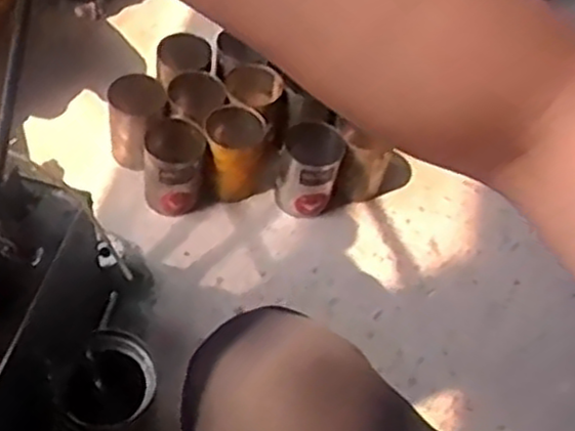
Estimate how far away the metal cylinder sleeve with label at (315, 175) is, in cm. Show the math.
Endpoints: (323, 122), (292, 216)
Real size ≈ 15.3 cm
Size in the image = √((323 − 292)² + (216 − 122)²) = 99 px
Focal length ≈ 780 px
Distance = focal length × real size / size in the image = 780 × 15.3 / 99 = 120.5 cm
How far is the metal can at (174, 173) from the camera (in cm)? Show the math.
Endpoints: (176, 118), (172, 216)
Real size ≈ 15.0 cm
Size in the image = √((176 − 172)² + (216 − 118)²) = 98 px
Distance = focal length × real size / size in the image = 780 × 15.0 / 98 = 119.4 cm
